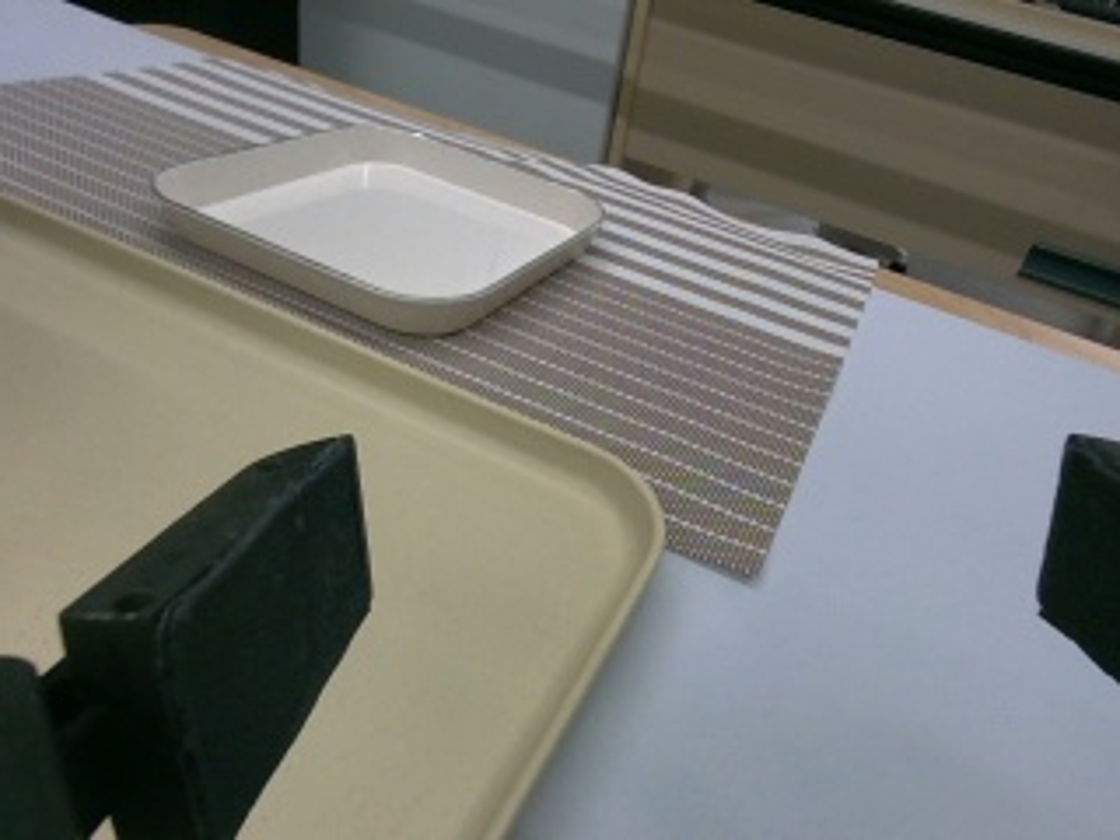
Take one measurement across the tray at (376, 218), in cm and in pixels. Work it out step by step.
True size ≈ 15.3 cm
Edges: (202, 161), (540, 278)
Size in pixels = √((540 − 202)² + (278 − 161)²) = 358 px
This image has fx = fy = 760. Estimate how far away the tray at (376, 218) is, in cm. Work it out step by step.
Distance from the camera = focal length × true size / size in pixels = 760 × 15.3 / 358 = 32.5 cm
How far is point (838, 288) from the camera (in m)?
0.392
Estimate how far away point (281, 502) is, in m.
0.078
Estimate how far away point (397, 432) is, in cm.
22.7
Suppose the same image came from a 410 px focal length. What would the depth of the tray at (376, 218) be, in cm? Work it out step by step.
Distance from the camera = focal length × true size / size in pixels = 410 × 15.3 / 358 = 17.5 cm
